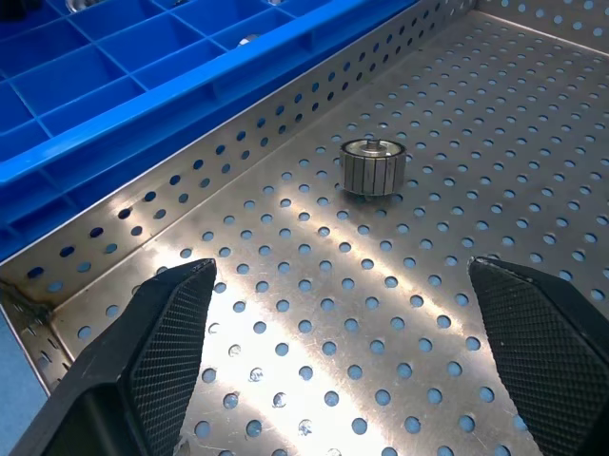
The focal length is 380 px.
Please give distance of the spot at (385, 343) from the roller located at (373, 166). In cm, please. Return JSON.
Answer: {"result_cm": 9.3}
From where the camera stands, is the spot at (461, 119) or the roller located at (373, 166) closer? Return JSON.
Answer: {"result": "roller located at (373, 166)"}
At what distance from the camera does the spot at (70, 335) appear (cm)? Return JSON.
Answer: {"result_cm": 18.7}
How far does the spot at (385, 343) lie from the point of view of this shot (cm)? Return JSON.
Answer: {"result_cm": 18.2}
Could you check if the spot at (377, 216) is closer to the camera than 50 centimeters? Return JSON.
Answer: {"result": true}
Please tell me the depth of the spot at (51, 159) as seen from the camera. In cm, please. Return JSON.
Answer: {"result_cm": 17.0}
